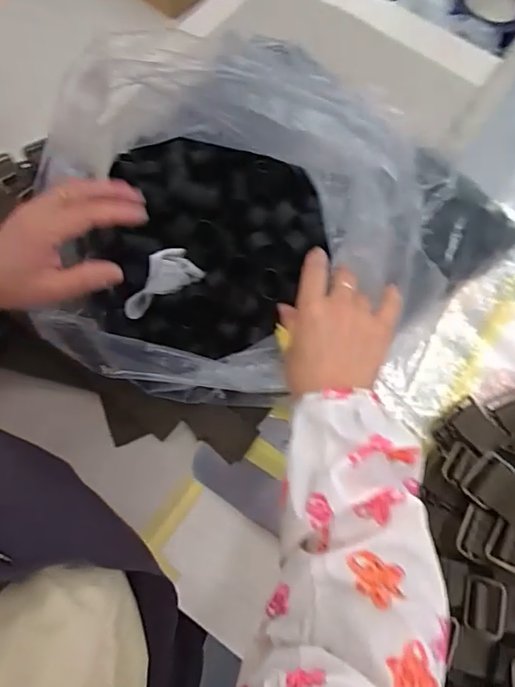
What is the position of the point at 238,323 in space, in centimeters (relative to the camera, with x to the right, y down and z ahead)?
(-1.8, -1.9, 47.9)

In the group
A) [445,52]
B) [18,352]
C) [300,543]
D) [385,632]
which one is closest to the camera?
[385,632]

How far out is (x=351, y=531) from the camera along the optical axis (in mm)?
300

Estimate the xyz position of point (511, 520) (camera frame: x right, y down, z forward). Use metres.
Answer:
(0.207, 0.144, 0.420)

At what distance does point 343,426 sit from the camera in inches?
12.42

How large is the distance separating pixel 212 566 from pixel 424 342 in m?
0.309

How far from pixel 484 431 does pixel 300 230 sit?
0.259 metres

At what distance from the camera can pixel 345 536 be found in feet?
0.980

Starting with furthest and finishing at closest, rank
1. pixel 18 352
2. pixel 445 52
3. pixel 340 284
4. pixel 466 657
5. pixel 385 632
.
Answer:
pixel 445 52
pixel 18 352
pixel 466 657
pixel 340 284
pixel 385 632

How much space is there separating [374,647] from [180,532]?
243mm

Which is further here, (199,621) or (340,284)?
(199,621)

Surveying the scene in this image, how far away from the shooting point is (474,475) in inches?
17.65

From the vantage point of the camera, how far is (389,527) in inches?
11.76

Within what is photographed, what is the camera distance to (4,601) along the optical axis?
228 mm

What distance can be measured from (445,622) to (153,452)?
0.293 metres

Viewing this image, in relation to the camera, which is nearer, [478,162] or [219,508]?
[219,508]

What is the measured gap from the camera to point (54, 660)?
0.198 meters

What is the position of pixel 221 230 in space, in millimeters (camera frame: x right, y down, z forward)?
(-34, -106, 481)

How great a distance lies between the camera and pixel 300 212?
1.597ft

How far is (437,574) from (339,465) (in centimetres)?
9.1

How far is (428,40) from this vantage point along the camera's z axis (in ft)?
2.375

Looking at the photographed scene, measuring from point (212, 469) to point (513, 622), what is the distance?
0.283 metres

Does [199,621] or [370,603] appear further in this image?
[199,621]
